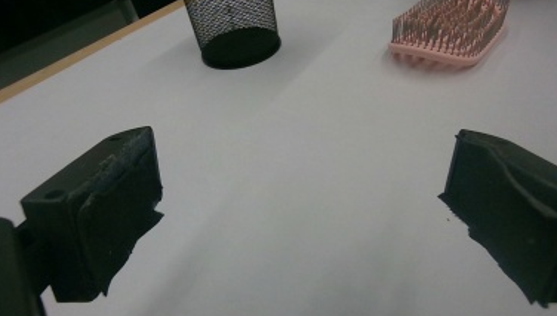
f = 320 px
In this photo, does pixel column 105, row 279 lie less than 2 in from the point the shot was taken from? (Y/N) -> N.
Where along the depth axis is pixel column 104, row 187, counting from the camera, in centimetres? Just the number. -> 7.1
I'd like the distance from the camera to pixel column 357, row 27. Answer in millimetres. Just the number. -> 333
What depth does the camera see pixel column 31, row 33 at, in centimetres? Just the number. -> 144.0
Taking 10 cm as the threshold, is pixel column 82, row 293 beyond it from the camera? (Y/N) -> N.
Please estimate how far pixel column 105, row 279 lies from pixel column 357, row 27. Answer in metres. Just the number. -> 0.331
